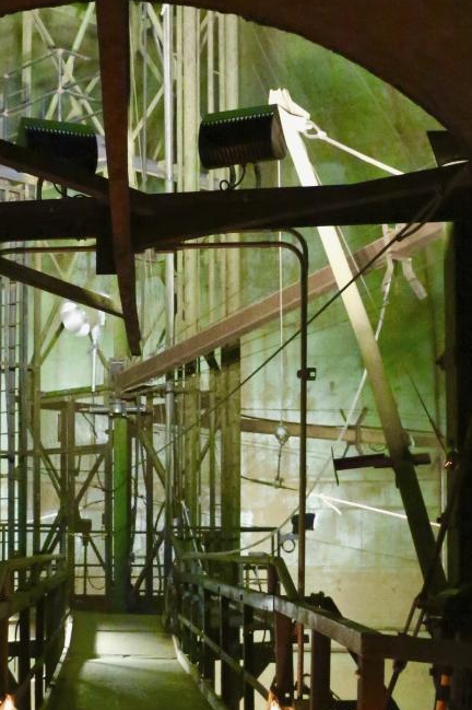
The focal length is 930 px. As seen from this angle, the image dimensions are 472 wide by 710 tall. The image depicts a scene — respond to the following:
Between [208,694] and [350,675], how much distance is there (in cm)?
873

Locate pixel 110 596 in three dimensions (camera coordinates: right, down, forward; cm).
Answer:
(-182, 353, 1326)

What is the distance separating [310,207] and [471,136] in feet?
5.52

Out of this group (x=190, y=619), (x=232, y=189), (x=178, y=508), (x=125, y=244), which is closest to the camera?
(x=125, y=244)

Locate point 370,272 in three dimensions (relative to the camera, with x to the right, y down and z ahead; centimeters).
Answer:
(201, -119, 1490)

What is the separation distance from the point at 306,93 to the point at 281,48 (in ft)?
2.74

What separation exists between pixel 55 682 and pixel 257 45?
11701 millimetres

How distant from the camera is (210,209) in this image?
456cm

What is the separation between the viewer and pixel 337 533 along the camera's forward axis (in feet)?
50.5

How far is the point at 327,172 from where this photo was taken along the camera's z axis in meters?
15.9

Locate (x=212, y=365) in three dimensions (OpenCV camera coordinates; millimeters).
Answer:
(-245, 123, 9381)

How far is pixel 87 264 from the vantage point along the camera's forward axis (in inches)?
637

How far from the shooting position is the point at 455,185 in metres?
4.10

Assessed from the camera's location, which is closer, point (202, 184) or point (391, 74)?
point (391, 74)

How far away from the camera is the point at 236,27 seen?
1328 centimetres

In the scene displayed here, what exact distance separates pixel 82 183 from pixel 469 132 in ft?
5.23

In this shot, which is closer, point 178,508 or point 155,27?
point 178,508

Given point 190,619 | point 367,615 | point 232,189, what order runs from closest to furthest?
1. point 232,189
2. point 190,619
3. point 367,615

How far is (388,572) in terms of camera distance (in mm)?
15229

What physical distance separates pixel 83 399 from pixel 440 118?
11964mm

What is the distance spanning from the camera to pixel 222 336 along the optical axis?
7.80 m

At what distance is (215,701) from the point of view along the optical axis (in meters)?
6.37

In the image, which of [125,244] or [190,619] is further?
[190,619]
